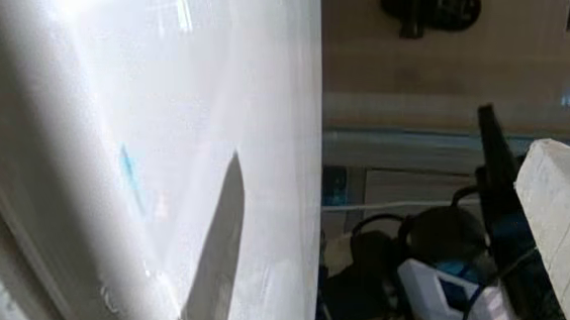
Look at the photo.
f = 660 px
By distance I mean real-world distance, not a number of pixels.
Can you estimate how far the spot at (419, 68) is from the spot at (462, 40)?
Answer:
0.11 m
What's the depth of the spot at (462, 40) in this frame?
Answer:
1.58 m
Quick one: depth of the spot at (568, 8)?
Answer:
1.53 m
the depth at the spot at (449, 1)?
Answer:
1.54 m
